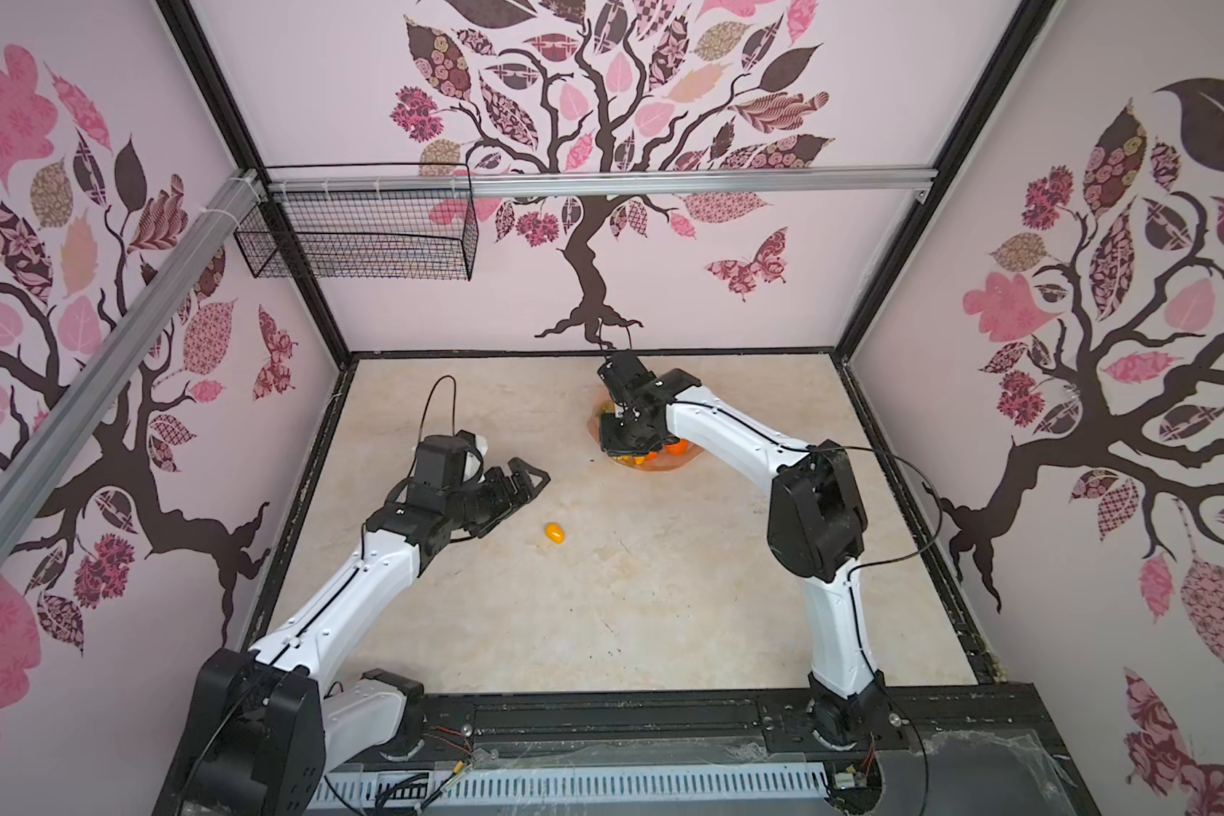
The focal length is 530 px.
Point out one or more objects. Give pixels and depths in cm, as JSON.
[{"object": "black base frame", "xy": [983, 745], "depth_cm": 74.2}]
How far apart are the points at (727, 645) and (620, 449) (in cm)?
35.2
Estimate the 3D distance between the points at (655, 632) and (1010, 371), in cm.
68.8
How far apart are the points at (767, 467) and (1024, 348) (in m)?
0.537
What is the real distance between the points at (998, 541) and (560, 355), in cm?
88.6
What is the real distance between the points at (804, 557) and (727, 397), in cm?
63.0
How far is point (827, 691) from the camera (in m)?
0.661
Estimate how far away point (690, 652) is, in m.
0.828
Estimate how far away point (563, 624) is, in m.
0.856
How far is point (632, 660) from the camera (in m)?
0.820
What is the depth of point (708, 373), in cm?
118.6
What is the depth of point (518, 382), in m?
1.187
